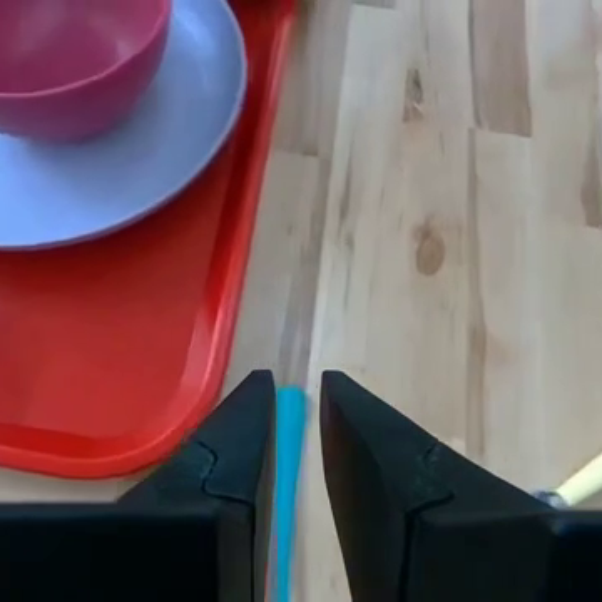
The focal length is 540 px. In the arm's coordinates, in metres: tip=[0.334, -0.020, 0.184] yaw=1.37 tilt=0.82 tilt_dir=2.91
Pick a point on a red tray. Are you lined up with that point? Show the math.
Red tray: pixel (34, 360)
Going straight down, the gripper lands at: (264, 507)
Gap right in the image ≈ -0.125 m
Gap up in the image ≈ 0.074 m
Image right, in the arm's axes = (cos(yaw), sin(yaw)) = (cos(1.37), sin(1.37)) = (0.199, 0.980)
Image up, in the arm's axes = (-sin(yaw), cos(yaw)) = (-0.980, 0.199)
Move = gap right × image right + gap up × image up = -0.125 × (0.199, 0.980) + 0.074 × (-0.980, 0.199) = (-0.097, -0.108) m
Goal = tip + move = (0.334, -0.020) + (-0.097, -0.108) = (0.237, -0.128) m
Distance to move = √((-0.097)² + (-0.108)²) = 0.145 m
Lined up (within 0.02 m)? 0.145 ≥ 0.02, so no
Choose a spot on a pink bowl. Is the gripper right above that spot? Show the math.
Pink bowl: pixel (40, 66)
Going straight down, the gripper lands at: (264, 507)
Gap right in the image ≈ -0.144 m
Gap up in the image ≈ 0.263 m
Image right, in the arm's axes = (cos(yaw), sin(yaw)) = (cos(1.37), sin(1.37)) = (0.199, 0.980)
Image up, in the arm's axes = (-sin(yaw), cos(yaw)) = (-0.980, 0.199)
Move = gap right × image right + gap up × image up = -0.144 × (0.199, 0.980) + 0.263 × (-0.980, 0.199) = (-0.286, -0.089) m
Goal = tip + move = (0.334, -0.020) + (-0.286, -0.089) = (0.048, -0.109) m
Distance to move = √((-0.286)² + (-0.089)²) = 0.300 m
Lined up (within 0.02 m)? 0.300 ≥ 0.02, so no
